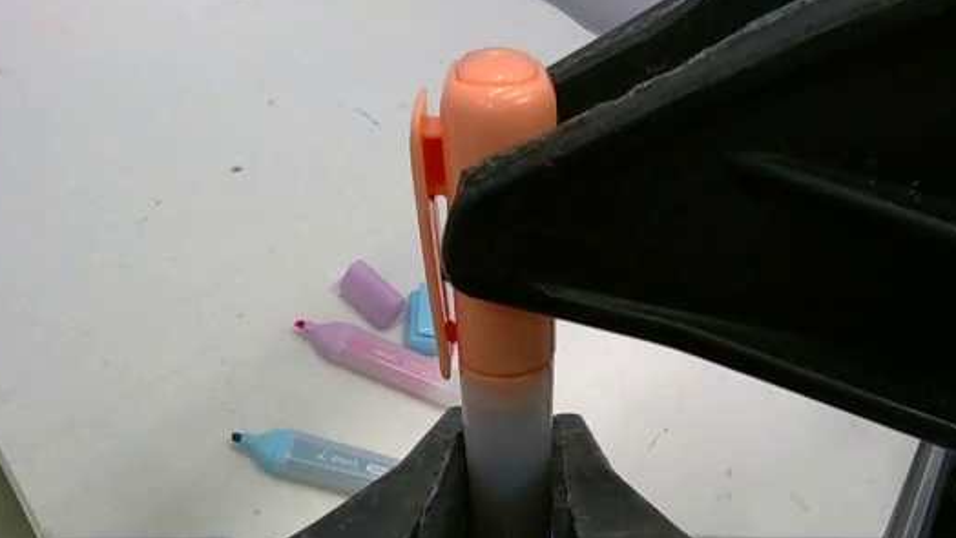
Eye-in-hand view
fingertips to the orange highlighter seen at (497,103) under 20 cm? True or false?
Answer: True.
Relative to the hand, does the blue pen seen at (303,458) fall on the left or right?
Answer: Left.
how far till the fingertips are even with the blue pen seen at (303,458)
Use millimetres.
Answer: Around 106 mm.
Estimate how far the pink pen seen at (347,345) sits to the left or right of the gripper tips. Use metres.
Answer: Left 0.107 m.
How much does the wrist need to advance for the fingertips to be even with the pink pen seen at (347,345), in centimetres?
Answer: Around 17.8 cm.
